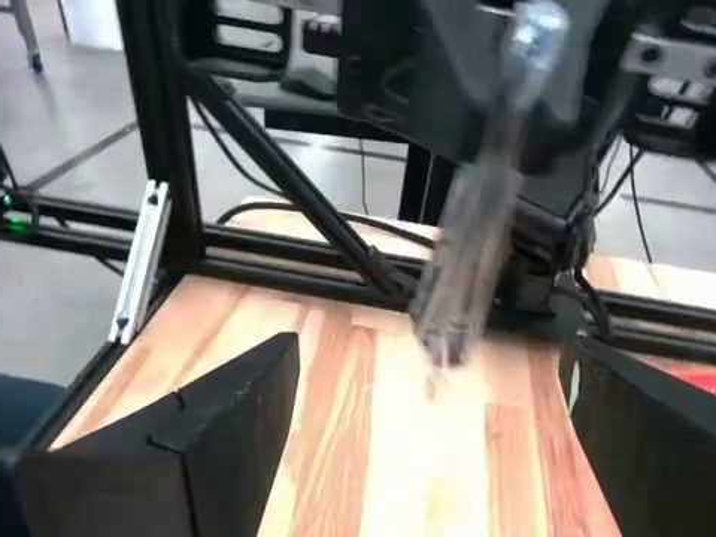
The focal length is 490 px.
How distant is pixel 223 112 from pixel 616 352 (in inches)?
15.61

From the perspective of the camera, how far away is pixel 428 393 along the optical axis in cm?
42.2

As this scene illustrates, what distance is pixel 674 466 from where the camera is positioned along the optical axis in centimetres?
6.8

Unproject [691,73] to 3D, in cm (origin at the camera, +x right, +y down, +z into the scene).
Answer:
(9.9, -5.8, 13.8)

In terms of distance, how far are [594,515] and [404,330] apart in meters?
0.22

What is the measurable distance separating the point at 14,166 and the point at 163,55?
2.31 metres

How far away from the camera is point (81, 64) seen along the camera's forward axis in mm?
3384

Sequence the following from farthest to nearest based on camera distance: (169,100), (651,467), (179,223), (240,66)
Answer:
(179,223) → (169,100) → (240,66) → (651,467)

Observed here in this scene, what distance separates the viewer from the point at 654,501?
7.3cm

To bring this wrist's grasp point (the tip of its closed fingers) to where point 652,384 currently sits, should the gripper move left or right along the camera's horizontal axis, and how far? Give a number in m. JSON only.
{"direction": "right", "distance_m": 0.032}

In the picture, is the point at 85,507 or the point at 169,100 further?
the point at 169,100

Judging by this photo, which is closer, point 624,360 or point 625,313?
point 624,360

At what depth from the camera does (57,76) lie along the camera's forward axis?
316.6 centimetres

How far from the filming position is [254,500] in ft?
0.27

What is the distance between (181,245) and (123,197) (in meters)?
1.82

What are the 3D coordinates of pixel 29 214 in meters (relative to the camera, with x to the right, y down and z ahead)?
(-0.366, -0.061, 0.558)

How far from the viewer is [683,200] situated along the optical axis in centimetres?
267.7

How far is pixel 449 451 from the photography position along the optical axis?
0.38m

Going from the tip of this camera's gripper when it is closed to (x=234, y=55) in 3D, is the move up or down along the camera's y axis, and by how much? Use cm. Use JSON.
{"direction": "up", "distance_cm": 8.6}

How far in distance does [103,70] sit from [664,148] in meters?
3.86

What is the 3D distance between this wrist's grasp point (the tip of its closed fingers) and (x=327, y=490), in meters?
0.28

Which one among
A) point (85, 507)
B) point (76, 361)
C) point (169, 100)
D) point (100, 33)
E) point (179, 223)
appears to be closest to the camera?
point (85, 507)

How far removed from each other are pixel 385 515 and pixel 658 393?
0.997 feet

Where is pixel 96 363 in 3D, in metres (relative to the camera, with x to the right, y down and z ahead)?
(-0.220, 0.080, 0.420)

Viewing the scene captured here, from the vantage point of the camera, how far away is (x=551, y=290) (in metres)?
0.47

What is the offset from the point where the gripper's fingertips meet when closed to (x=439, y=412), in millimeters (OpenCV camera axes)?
(53, 103, 298)

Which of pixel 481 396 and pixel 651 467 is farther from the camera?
pixel 481 396
